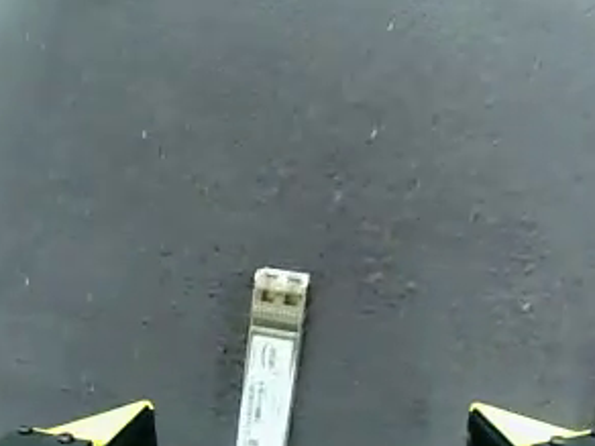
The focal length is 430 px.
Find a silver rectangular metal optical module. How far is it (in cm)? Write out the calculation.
Pixel: (274, 367)
Edge pixels: (245, 364), (295, 370)
Apparent span = √((295 - 245)² + (370 - 364)²) = 50 px
Real span ≈ 1.3 cm
Distance = focal length × real span / apparent span = 430 × 1.3 / 50 = 11.2 cm
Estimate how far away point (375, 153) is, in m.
0.117
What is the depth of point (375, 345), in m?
0.115
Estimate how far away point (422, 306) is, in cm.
11.5
